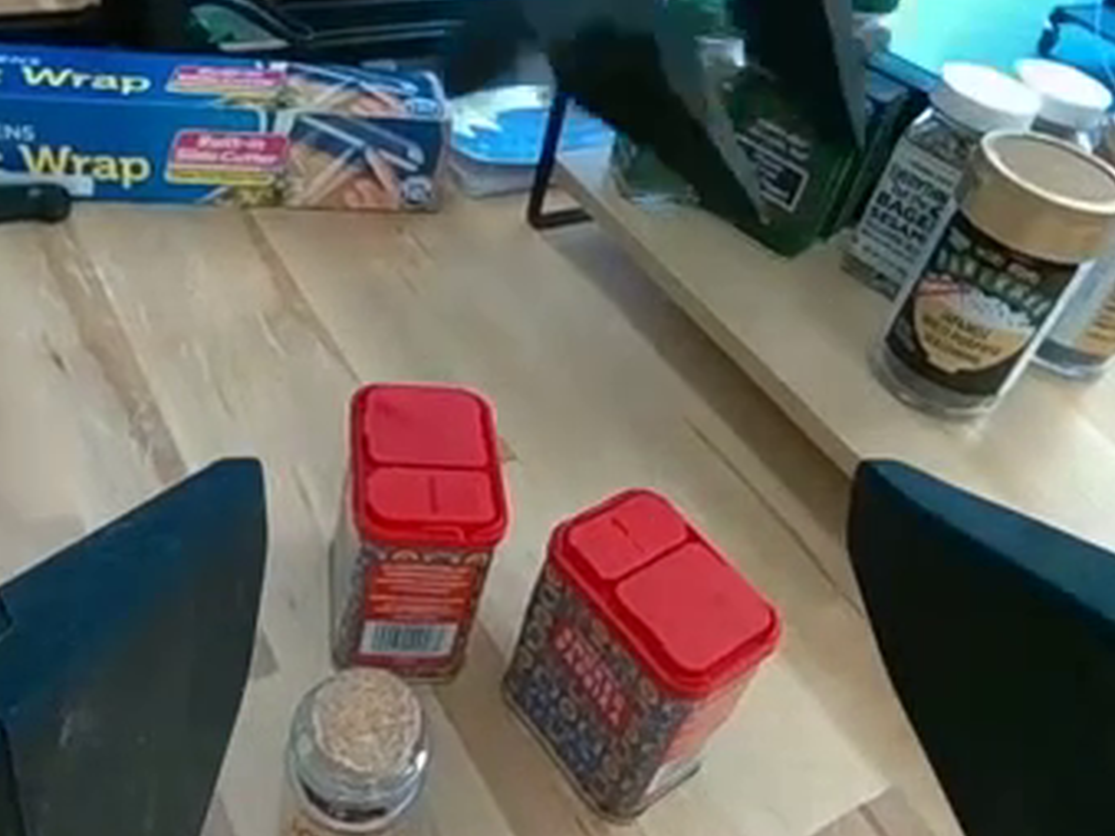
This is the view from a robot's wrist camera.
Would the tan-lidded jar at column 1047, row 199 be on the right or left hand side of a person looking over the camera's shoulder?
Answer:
Right.
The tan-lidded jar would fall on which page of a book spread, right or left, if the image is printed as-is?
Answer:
Right.
